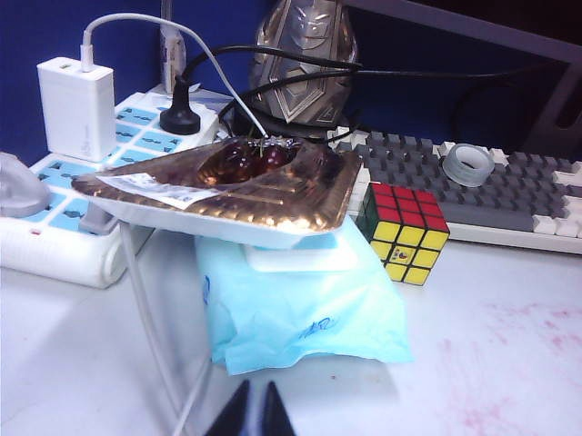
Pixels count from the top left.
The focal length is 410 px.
Kindly provide the distance between the power strip at (55, 218) and pixel (503, 95).
Best guess: 0.530 metres.

What's the depth to the power strip at (55, 218)?
About 0.272 metres from the camera.

quick check: the blue packet at (301, 309) or pixel (22, 288) closer to cam?
That would be the blue packet at (301, 309).

Depth ordering question: pixel (424, 195) in front of pixel (213, 285) relative to the camera? Write 1 for yes and 0 for no.
0

Where along the depth axis is pixel (328, 64), counting from the camera?
Somewhere near 0.433 metres.

Under 0.4 metres from the camera, pixel (503, 95)? Write 1 for yes and 0 for no.
0

